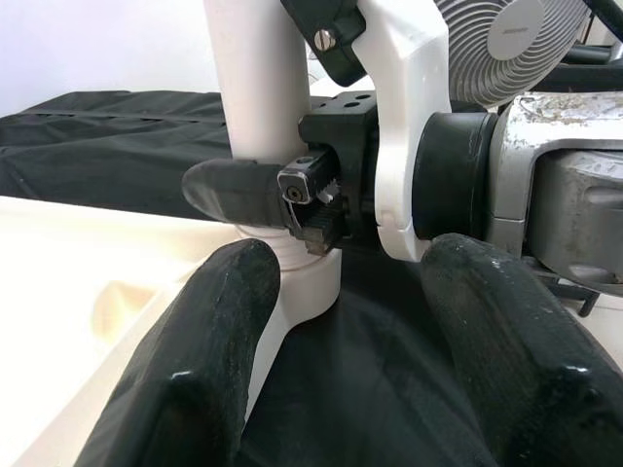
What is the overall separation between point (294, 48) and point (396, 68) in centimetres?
4.5

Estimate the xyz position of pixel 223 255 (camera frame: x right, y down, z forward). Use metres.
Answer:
(-0.019, 0.005, 0.084)

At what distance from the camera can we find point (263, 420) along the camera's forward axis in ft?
0.537

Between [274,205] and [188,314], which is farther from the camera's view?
[274,205]

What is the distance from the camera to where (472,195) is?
0.369ft

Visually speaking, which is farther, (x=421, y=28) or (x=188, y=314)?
(x=421, y=28)

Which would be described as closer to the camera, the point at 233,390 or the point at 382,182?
the point at 233,390

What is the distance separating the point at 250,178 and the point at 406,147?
0.057 m

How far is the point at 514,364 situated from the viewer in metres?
0.060

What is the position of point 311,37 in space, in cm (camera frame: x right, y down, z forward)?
(-0.1, -5.4, 11.0)

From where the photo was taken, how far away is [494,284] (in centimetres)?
6.9

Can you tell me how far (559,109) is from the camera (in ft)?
0.344

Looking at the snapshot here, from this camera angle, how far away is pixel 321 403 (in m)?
0.172

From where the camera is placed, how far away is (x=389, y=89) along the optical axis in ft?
0.367

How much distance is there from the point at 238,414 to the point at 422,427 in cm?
11.4

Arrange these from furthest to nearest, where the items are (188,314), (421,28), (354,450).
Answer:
(354,450), (421,28), (188,314)

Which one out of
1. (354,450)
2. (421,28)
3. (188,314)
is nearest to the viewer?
(188,314)

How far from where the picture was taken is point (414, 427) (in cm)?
15.9

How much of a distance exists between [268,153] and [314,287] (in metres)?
0.071

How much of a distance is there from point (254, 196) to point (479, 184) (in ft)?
0.245

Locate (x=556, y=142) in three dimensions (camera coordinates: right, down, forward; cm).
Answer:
(6.0, -2.3, 9.9)

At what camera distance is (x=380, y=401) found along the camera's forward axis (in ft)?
0.560

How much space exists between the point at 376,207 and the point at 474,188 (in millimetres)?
28
